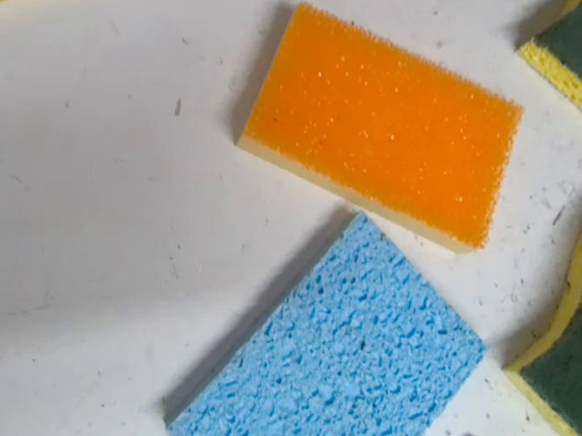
Input: Quick one: the orange sponge seen at (x=367, y=120) narrower than 0.2 m?
Output: Yep
Input: in the photo, does the orange sponge seen at (x=367, y=120) have to go down or up to get to the blue sponge seen at (x=339, y=385)?
Output: down
